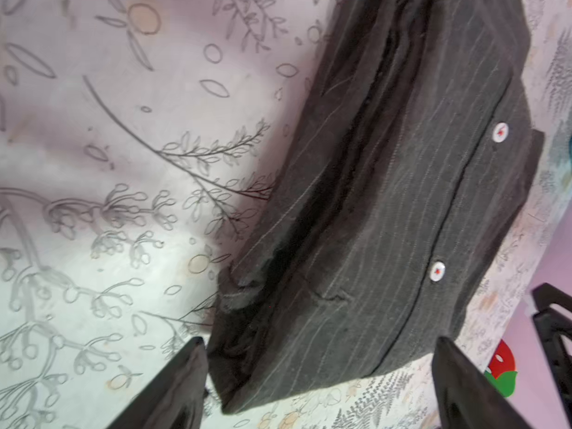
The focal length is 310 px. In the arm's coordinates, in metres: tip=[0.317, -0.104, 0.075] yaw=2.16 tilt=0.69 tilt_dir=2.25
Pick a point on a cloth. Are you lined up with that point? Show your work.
Cloth: pixel (401, 192)
Spot straight below the gripper: (244, 271)
Error right in the image ≈ 0.073 m
Error up in the image ≈ 0.019 m
Image right, in the arm's axes = (cos(yaw), sin(yaw)) = (cos(2.16), sin(2.16)) = (-0.556, 0.831)
Image up, in the arm's axes = (-sin(yaw), cos(yaw)) = (-0.831, -0.556)
Move = error right · image right + error up · image up = 0.073 · (-0.556, 0.831) + 0.019 · (-0.831, -0.556) = (-0.056, 0.050) m
Goal = tip + move = (0.317, -0.104) + (-0.056, 0.050) = (0.261, -0.054) m
Distance to move = √((-0.056)² + 0.050²) = 0.075 m
Lined up (within 0.02 m)? 0.075 ≥ 0.02, so no
